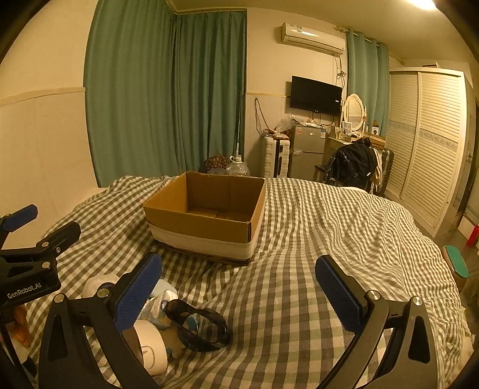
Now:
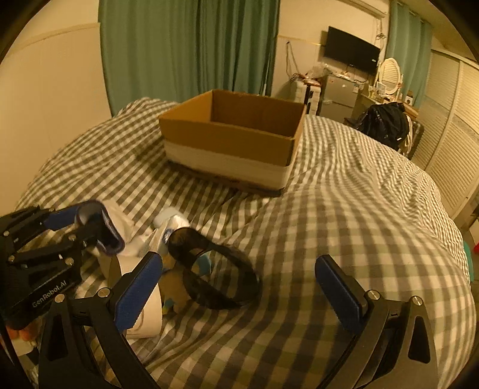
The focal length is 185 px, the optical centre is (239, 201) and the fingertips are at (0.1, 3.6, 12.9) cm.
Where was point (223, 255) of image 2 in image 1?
[204, 316]
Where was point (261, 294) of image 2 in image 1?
[232, 340]
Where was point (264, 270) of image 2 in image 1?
[233, 324]
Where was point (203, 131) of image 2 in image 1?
[179, 219]
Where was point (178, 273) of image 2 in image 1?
[174, 330]
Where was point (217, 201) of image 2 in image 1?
[198, 272]
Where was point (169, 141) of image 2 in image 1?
[153, 225]
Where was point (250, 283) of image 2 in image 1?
[224, 334]
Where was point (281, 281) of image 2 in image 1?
[244, 330]
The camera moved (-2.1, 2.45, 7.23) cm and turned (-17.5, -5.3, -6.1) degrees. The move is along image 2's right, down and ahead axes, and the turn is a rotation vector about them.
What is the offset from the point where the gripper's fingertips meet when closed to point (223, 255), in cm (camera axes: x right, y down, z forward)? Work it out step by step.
Match in image 1: (204, 316)
Lens distortion: too large to triangulate
Estimated depth ≈ 15.6 cm
Right of the camera ≈ -1.4 cm
Down from the camera ≈ 4.7 cm
Offset = (right, down, depth) - fingertips = (-1.4, 4.7, 15.6) - (0.1, 3.6, 12.9) = (-1.5, 1.1, 2.7) cm
Between the fingers? no
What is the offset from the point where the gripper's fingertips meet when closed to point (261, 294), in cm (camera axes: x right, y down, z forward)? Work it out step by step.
Match in image 1: (232, 340)
Lens distortion: too large to triangulate
Estimated depth ≈ 13.1 cm
Right of the camera ≈ 1.7 cm
Down from the camera ≈ 7.3 cm
Offset = (right, down, depth) - fingertips = (1.7, 7.3, 13.1) - (0.1, 3.6, 12.9) = (1.6, 3.7, 0.2) cm
Between the fingers? no
